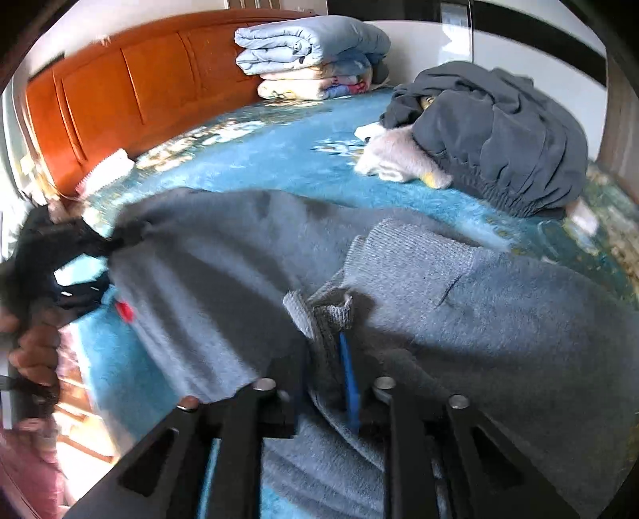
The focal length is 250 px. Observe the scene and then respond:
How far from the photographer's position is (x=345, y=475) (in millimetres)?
82

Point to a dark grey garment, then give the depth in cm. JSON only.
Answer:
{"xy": [499, 140], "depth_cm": 16.9}

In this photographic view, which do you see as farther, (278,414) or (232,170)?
(232,170)

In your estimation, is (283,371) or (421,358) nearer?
(283,371)

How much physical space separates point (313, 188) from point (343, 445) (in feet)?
0.931

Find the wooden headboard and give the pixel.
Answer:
[120,92]

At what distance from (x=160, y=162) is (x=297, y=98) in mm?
664

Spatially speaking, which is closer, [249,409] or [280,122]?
[249,409]

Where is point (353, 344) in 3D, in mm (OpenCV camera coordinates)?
(15, 31, 103)

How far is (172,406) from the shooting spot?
0.133 m

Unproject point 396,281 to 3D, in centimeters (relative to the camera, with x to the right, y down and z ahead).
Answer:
(4.7, 0.4, 14.3)

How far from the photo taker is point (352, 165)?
1.134 ft

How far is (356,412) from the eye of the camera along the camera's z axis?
66 millimetres

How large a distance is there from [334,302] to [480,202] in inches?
9.54

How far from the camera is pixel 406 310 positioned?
13.7cm

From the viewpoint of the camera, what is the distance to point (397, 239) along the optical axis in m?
0.147

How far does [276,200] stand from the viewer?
223mm

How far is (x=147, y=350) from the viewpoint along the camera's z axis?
0.163m

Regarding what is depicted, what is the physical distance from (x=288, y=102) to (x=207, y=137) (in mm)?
425
